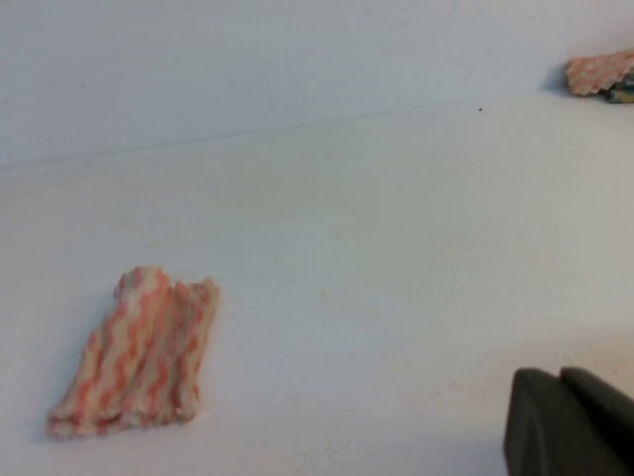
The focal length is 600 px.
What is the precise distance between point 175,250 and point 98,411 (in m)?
0.166

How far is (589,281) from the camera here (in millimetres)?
416

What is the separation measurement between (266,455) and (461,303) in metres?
0.168

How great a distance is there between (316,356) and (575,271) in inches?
7.82

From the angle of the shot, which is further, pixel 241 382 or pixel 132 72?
pixel 132 72

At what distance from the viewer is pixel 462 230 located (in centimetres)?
47.2

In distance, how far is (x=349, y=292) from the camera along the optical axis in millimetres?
416

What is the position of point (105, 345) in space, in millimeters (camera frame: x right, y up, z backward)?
(-119, -59, -353)

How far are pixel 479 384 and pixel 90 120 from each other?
1.312 ft

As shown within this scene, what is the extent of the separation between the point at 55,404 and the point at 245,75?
0.331 m

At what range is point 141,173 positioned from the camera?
0.569 m

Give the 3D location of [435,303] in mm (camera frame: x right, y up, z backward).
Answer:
(85, -40, -403)

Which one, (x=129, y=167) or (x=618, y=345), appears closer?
(x=618, y=345)

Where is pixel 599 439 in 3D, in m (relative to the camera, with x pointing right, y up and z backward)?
(0.042, -0.028, -0.088)

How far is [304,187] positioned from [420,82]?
17.0 centimetres

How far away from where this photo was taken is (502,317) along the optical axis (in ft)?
1.277

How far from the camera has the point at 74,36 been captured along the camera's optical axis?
0.493m

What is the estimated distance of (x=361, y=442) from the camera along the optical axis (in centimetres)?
31.6

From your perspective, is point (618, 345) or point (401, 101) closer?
point (618, 345)

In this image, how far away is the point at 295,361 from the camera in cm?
36.4

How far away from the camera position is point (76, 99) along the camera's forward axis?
20.69 inches
